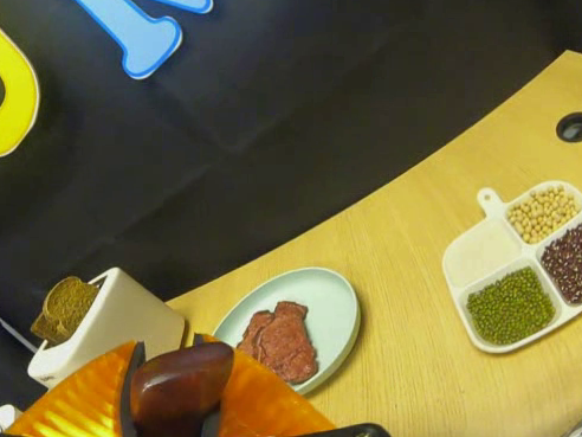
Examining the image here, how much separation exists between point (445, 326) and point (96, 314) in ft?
1.34

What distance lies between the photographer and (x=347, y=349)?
1.228 ft

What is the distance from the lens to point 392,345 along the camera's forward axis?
36.4cm

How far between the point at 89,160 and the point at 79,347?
0.34m

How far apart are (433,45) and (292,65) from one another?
0.19 meters

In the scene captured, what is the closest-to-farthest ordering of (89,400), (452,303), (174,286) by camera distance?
(89,400) → (452,303) → (174,286)

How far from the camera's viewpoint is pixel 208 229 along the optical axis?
1.994 feet

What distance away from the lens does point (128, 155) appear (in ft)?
1.76

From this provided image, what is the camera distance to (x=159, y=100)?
48.2cm

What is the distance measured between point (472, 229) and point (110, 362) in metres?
0.38

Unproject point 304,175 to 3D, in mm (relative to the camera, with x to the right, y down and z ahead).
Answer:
(21, -68, 544)

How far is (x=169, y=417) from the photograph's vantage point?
0.09 metres

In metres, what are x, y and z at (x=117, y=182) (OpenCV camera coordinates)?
(-0.279, -0.064, 0.566)

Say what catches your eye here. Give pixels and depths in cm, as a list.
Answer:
- white toaster [109, 316]: 44.4 cm
- dark wooden spoon [180, 376]: 9.4 cm

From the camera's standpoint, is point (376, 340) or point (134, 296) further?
point (134, 296)

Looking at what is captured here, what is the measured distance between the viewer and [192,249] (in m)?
0.64

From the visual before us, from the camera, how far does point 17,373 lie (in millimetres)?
659

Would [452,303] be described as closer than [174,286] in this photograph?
Yes
